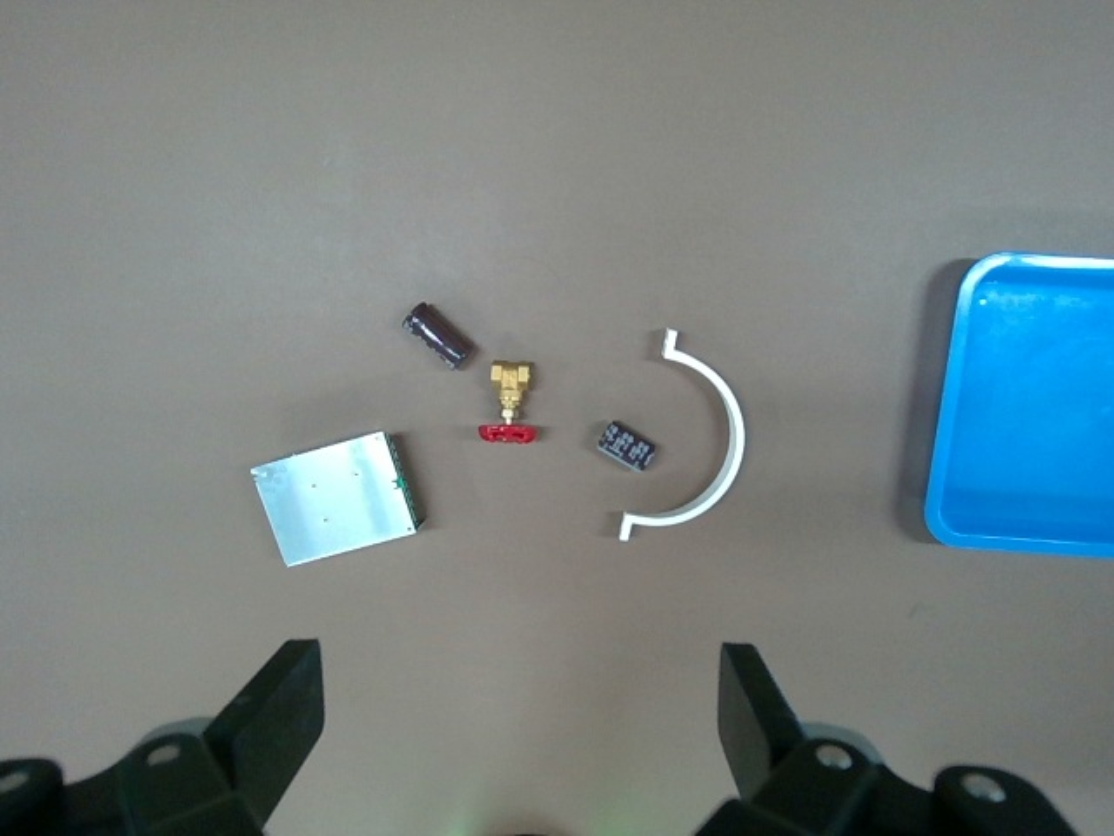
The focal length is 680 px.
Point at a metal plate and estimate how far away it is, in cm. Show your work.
Position in the image: (338, 497)
Opposite edges: (269, 518), (405, 480)
Size in pixels = √((405 − 269)² + (518 − 480)²) = 141 px
Real size ≈ 13.2 cm
Distance = focal length × real size / size in pixels = 680 × 13.2 / 141 = 63.7 cm
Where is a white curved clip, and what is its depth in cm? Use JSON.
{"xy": [737, 431], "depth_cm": 61.0}
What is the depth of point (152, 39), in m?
0.589
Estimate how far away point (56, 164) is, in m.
0.608
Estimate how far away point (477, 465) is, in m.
0.645
